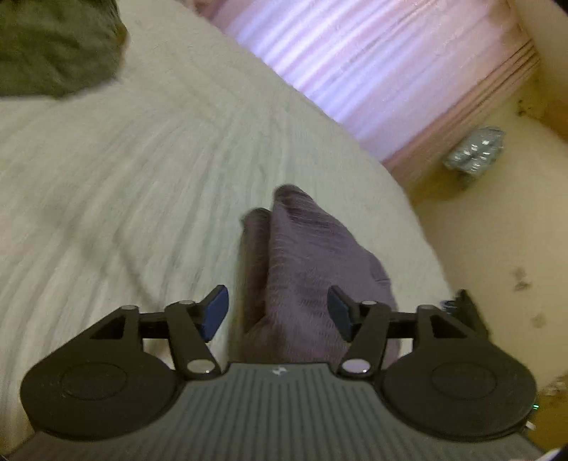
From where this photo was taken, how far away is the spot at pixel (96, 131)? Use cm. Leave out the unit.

21.5

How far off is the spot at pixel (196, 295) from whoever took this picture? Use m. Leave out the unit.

0.208

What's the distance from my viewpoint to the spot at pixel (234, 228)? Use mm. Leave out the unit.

296

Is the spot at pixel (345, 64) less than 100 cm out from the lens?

no

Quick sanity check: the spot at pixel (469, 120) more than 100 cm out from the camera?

yes

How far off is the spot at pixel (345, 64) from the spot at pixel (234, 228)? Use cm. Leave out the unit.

171.3

